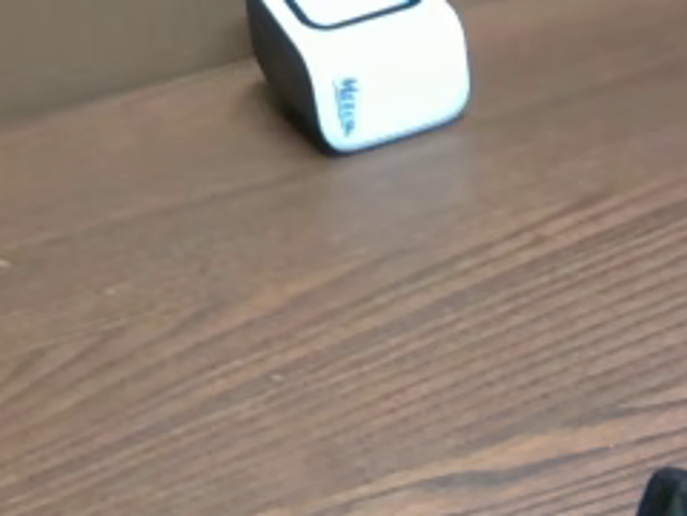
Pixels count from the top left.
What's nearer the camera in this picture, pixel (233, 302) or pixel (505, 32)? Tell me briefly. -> pixel (233, 302)
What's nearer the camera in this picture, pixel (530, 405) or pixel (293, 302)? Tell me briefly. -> pixel (530, 405)
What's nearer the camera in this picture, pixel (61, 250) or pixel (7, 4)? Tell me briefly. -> pixel (61, 250)
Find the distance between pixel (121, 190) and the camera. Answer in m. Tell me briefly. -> About 0.504 m from the camera.
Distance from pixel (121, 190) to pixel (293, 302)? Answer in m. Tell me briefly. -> Somewhere around 0.145 m.
